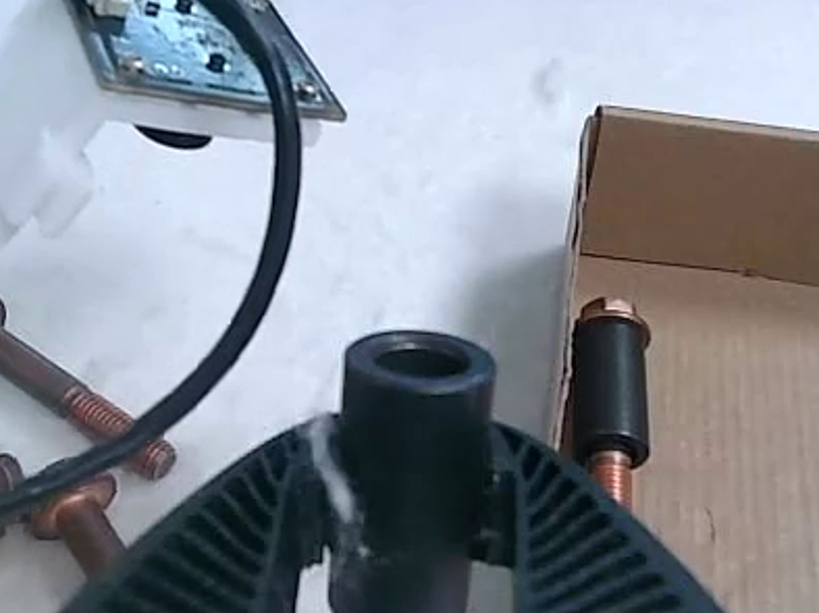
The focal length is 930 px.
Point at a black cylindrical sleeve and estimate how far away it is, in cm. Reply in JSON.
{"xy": [412, 385], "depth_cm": 11.4}
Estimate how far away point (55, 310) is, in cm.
30.1
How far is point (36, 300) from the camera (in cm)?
30.3
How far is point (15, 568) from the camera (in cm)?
23.3
